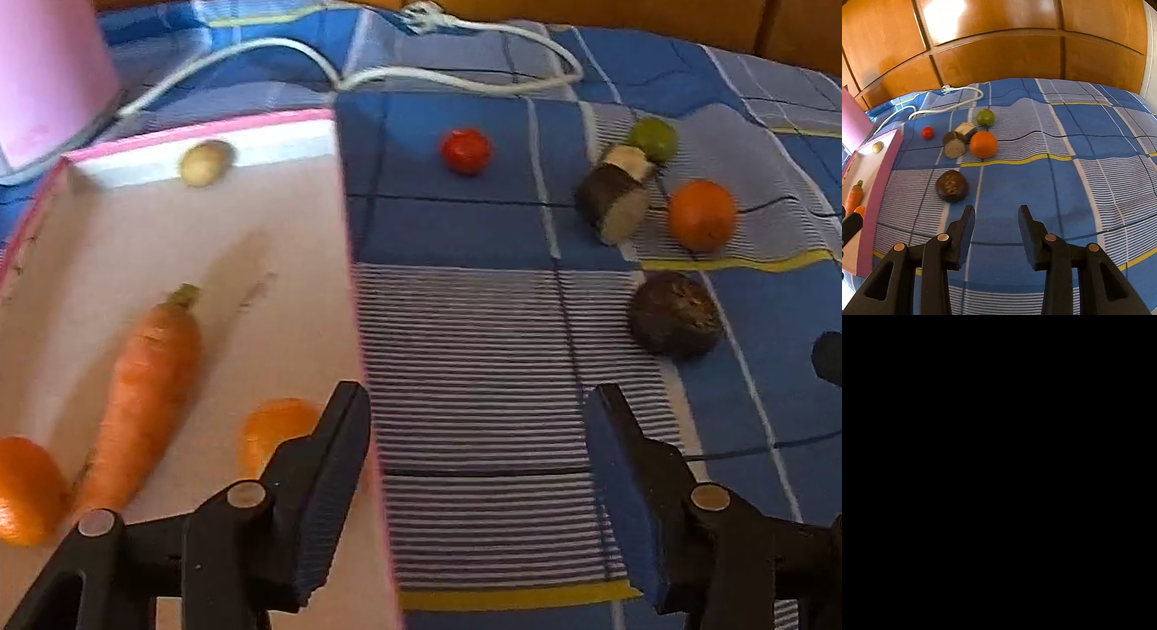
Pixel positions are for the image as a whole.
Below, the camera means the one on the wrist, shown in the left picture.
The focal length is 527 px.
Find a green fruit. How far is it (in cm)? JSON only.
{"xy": [652, 138], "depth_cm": 30.8}
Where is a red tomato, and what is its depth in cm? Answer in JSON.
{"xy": [465, 149], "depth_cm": 29.5}
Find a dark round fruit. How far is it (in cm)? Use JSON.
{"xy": [673, 314], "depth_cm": 20.9}
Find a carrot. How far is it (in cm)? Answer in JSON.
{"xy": [145, 414], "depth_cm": 15.4}
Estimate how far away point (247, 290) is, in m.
0.225
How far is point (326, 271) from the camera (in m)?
0.237
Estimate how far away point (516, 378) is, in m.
0.206
